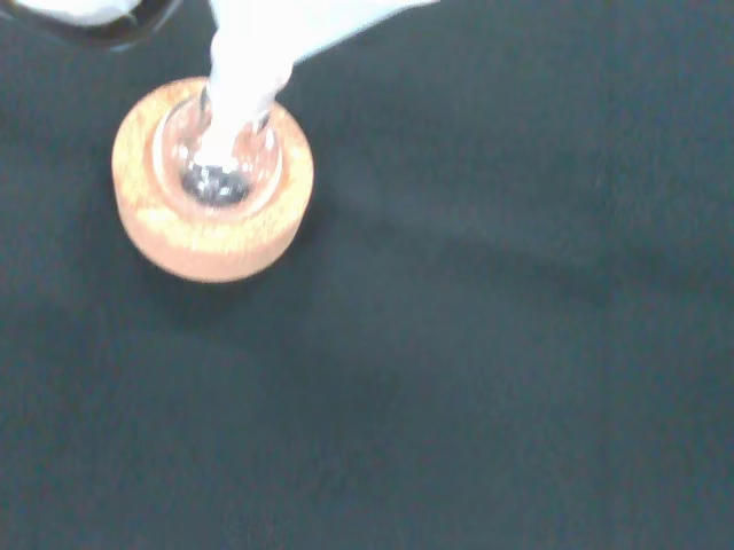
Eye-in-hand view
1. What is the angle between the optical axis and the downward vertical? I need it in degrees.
25
